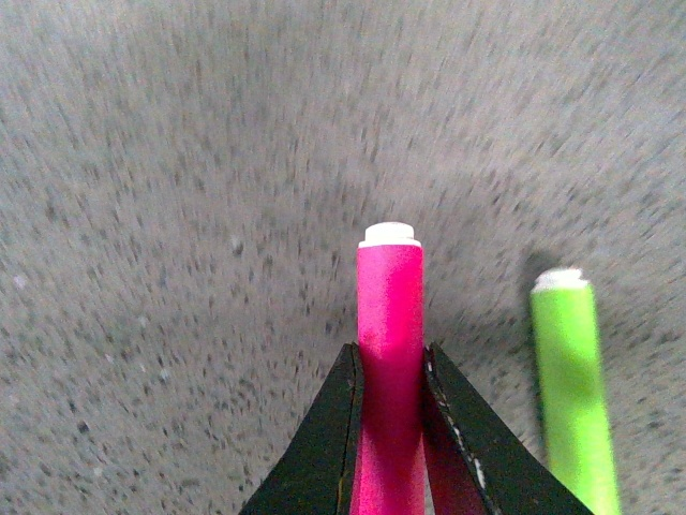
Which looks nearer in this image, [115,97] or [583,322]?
[583,322]

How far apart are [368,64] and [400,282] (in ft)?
0.319

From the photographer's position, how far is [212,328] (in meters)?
0.135

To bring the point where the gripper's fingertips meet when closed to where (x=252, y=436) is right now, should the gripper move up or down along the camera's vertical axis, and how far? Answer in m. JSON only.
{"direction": "down", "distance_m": 0.029}

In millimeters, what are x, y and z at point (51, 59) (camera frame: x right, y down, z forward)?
(-111, -77, 161)

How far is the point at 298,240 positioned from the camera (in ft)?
0.458

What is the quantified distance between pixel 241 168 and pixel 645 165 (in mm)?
134

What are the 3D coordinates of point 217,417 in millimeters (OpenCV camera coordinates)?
(-38, 47, 129)

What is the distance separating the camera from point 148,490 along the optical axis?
0.412 feet

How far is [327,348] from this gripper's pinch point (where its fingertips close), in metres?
0.033

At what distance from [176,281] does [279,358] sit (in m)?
0.043

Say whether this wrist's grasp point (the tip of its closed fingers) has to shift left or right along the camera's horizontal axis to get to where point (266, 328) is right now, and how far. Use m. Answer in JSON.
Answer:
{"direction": "left", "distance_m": 0.032}

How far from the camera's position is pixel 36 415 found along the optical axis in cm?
13.2

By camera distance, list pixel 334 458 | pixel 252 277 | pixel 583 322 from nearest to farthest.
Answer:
pixel 334 458
pixel 583 322
pixel 252 277

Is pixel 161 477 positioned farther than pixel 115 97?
No

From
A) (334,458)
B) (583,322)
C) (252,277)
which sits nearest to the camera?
(334,458)

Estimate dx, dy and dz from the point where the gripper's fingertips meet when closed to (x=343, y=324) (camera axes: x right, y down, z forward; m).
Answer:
(-0.008, -0.003, 0.032)

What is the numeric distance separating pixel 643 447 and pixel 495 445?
0.283ft

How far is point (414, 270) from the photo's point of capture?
93 millimetres

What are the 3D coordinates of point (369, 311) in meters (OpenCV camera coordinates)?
(0.006, 0.011, 0.093)

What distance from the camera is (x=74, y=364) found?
135mm

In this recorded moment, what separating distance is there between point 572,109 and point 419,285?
0.098 meters

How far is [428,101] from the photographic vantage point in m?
0.148

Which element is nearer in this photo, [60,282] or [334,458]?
[334,458]

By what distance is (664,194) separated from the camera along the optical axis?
13.6 cm

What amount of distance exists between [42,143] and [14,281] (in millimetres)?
51

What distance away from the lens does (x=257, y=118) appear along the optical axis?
15.0 centimetres
